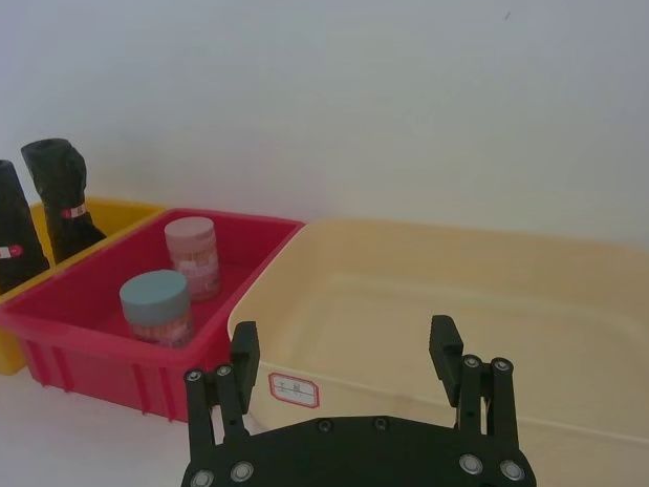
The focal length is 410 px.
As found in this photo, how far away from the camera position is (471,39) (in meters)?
0.362

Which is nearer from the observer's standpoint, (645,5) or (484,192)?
(645,5)

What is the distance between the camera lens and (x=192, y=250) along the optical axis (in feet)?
1.352

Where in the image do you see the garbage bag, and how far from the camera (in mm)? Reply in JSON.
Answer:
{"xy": [6, 225], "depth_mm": 354}

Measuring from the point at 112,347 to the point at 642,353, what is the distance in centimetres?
43.1

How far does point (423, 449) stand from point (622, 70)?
382mm

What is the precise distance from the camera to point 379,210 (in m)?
0.458

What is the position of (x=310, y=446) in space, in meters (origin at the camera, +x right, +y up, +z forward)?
(-0.004, -0.053, 0.107)

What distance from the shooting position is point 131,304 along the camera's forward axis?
0.299 metres

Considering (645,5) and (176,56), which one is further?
(176,56)

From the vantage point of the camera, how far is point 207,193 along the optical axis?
1.663ft

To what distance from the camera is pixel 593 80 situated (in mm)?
349

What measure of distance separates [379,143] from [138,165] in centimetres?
30.3

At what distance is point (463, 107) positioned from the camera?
1.276ft

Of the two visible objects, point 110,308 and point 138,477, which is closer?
point 138,477

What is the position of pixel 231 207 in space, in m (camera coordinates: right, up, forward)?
(-0.114, 0.044, 0.505)

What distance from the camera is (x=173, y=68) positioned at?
0.450 meters

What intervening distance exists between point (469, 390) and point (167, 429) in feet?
0.814
